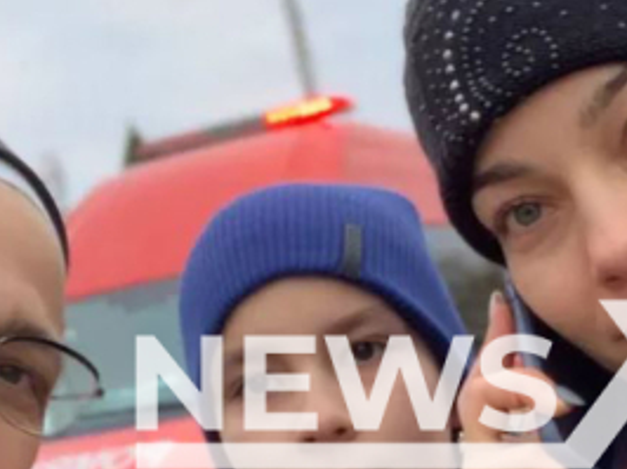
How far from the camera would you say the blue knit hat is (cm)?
Maybe 144.5 cm.

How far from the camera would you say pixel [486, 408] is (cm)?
Maybe 111.9 cm.

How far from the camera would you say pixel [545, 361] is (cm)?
Maybe 115.5 cm.

